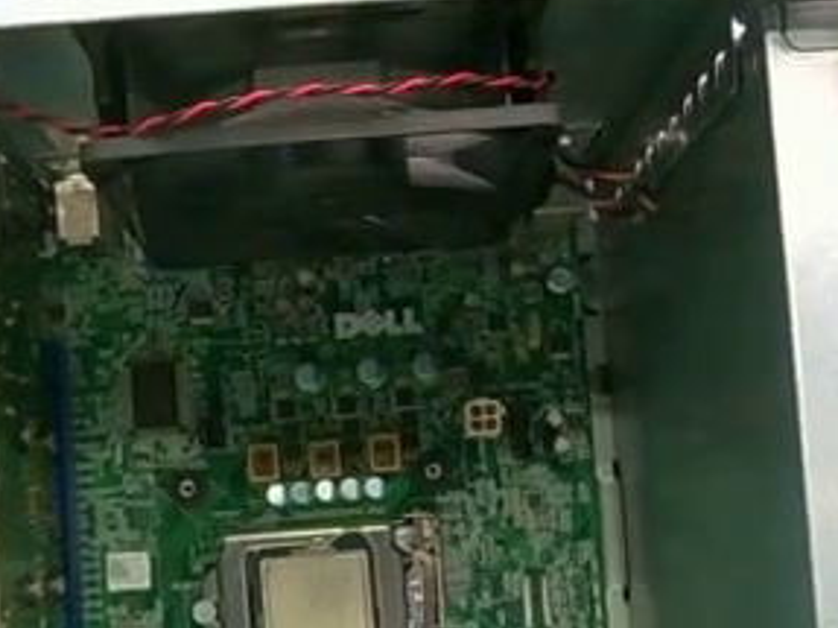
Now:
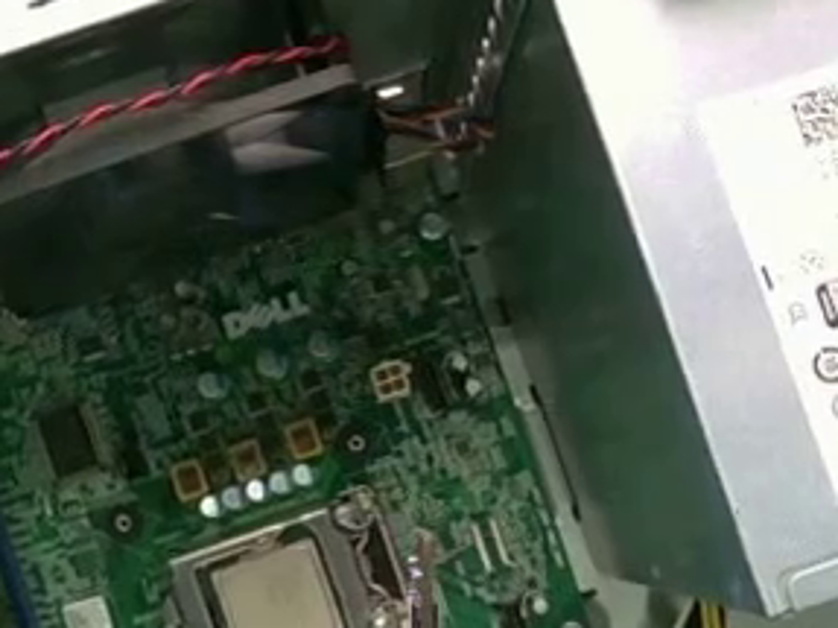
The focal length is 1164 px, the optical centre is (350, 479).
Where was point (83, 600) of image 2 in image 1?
[129, 552]
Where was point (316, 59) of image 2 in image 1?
[525, 92]
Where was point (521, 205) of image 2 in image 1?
[662, 283]
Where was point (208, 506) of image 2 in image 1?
[275, 494]
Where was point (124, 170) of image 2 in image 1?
[304, 150]
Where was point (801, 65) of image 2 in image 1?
out of view
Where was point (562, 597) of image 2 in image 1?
out of view
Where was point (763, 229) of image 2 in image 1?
out of view
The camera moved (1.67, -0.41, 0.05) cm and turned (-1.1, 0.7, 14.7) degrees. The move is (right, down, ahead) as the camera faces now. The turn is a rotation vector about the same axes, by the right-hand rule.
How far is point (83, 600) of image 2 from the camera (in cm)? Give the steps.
In image 1: (129, 552)
Lens distortion: small
With the camera's turn undone = (129, 552) rotated by (1.1, -0.7, -14.7) degrees = (138, 585)
Disparity in x = 138 - 83 = 55 px
Pixels from centre = 138 - 350 = -212 px
Depth = (focal length × move right - pixels from centre × move ahead) / disparity = (1164 × 1.67 - (-212) × 0.05) / 55 = (1943.88 - (-10.6)) / 55 = 1954.48 / 55 = 35.5 cm
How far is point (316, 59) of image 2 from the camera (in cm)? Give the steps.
In image 1: (525, 92)
Lens distortion: small
With the camera's turn undone = (525, 92) rotated by (1.1, -0.7, -14.7) degrees = (405, 38)
Disparity in x = 405 - 316 = 89 px
Pixels from centre = 405 - 350 = 55 px
Depth = (focal length × move right - pixels from centre × move ahead) / disparity = (1164 × 1.67 - 55 × 0.05) / 89 = (1943.88 - 2.75) / 89 = 1941.13 / 89 = 21.8 cm
